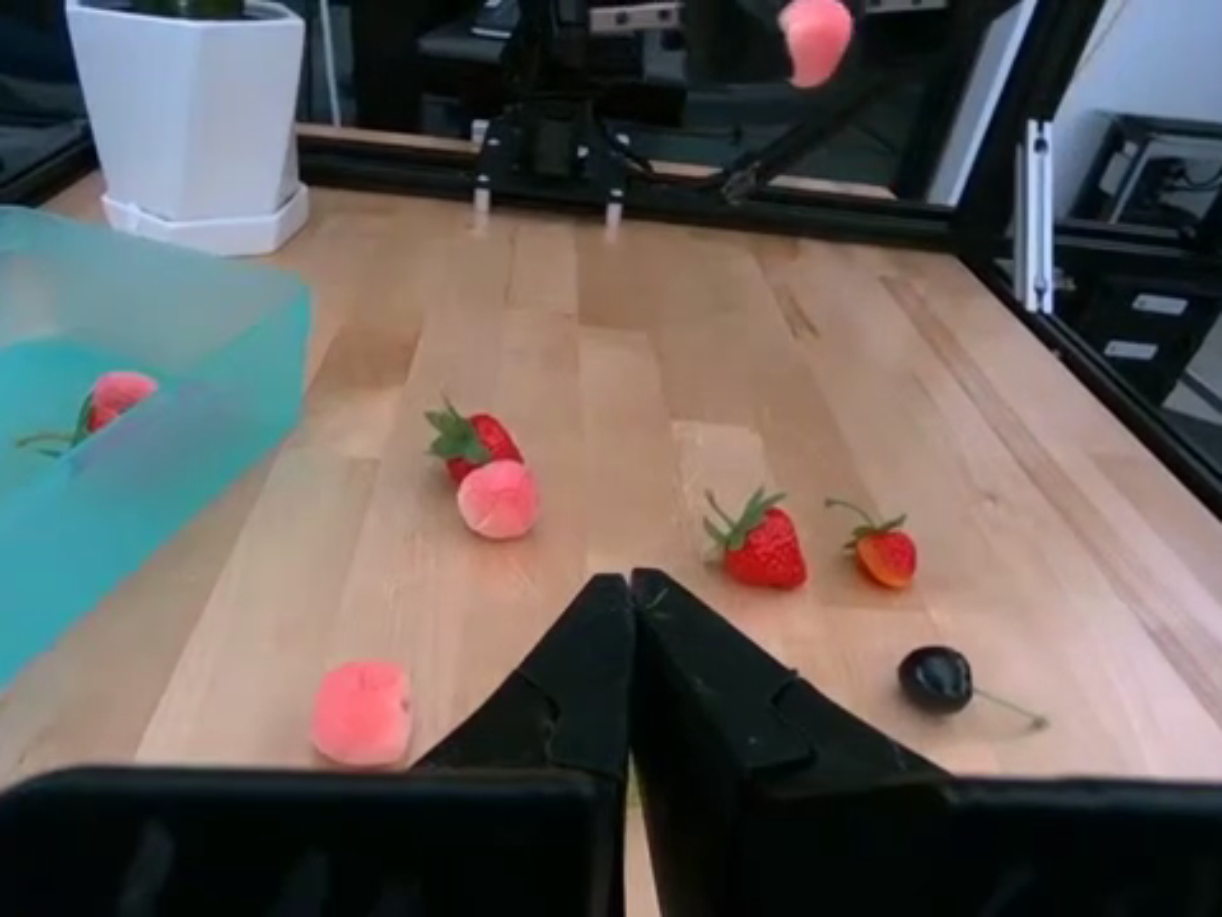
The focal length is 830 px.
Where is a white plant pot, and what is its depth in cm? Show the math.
Position in the image: (192, 80)
Edge pixels: (92, 128), (290, 125)
Size in the image = sqrt((290 - 92)**2 + (128 - 125)**2) = 198 px
Physical size ~ 11.8 cm
Distance from the camera = focal length * physical size / size in the image = 830 * 11.8 / 198 = 49.5 cm
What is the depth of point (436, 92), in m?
0.957
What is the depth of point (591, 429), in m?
0.424
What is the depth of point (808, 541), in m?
0.370
